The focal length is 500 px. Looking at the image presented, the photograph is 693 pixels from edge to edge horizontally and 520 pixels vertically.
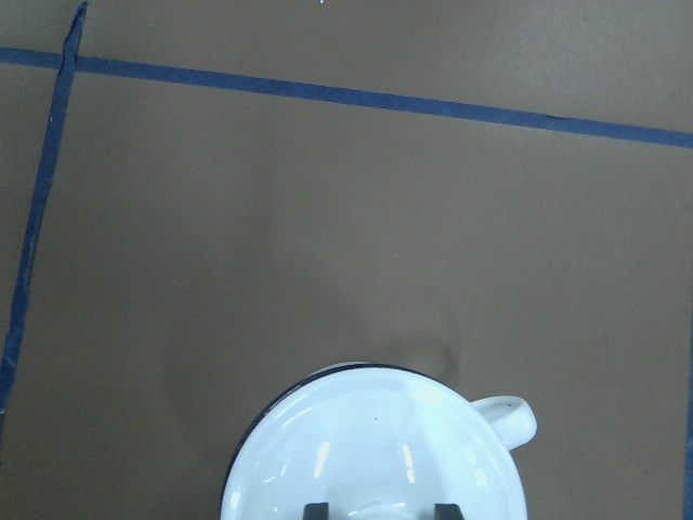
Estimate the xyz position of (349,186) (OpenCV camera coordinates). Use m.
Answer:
(0.001, -0.046, 0.304)

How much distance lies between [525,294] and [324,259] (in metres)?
0.122

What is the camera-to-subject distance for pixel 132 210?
29.7 centimetres

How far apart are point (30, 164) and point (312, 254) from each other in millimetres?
176

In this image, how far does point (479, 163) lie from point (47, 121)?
26.2 cm

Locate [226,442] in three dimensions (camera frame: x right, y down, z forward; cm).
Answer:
(-6.8, 10.1, 28.4)

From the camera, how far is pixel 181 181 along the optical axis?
300 mm

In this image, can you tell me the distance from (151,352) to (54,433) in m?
0.068

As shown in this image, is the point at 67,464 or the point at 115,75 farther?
the point at 115,75

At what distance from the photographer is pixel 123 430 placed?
0.283 m

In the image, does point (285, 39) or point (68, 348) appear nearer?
point (68, 348)

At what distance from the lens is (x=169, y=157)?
30.2 cm

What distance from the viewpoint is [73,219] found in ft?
0.969

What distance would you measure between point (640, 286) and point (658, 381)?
0.187 feet

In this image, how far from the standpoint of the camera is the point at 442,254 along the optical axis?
301 millimetres

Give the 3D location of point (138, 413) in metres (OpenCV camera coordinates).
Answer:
(-0.118, 0.085, 0.284)

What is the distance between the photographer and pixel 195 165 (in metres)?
0.302

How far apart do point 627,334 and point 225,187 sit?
0.255 metres

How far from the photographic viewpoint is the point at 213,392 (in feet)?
0.942

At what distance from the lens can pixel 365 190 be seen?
0.997ft
